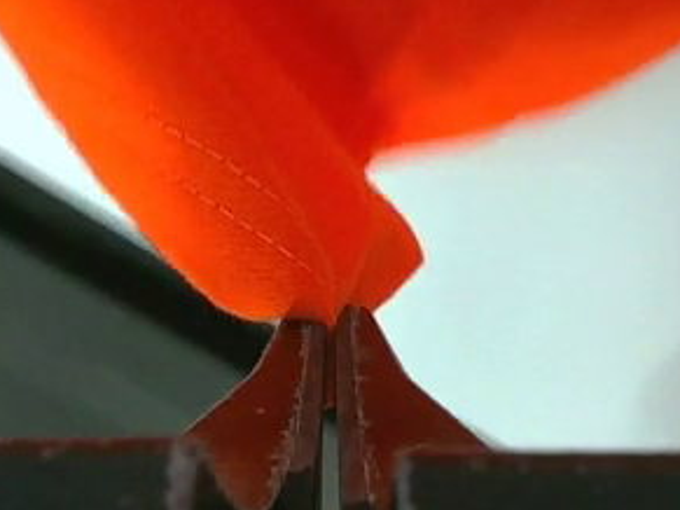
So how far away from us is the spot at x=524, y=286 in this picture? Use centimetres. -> ~30.8cm
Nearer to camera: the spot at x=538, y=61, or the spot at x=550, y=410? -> the spot at x=538, y=61
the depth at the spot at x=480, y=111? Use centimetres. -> ~26.1cm
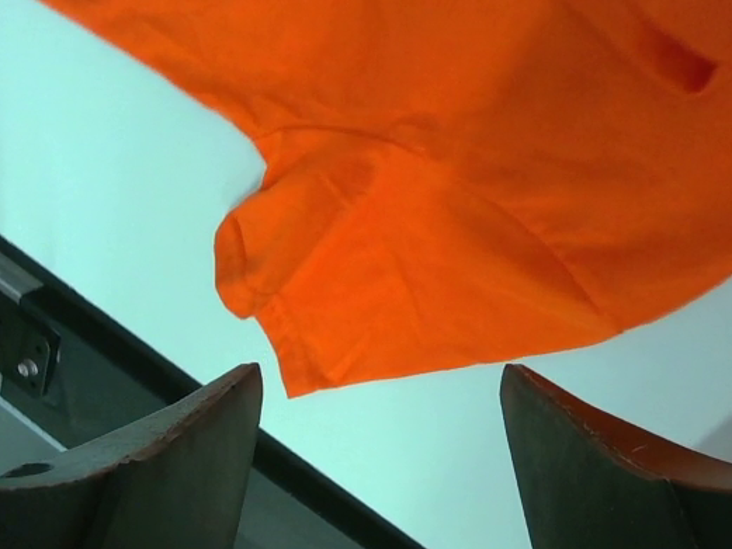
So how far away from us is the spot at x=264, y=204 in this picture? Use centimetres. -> ~29.4cm
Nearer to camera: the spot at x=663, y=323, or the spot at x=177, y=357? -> the spot at x=663, y=323
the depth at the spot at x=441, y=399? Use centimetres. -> ~31.6cm
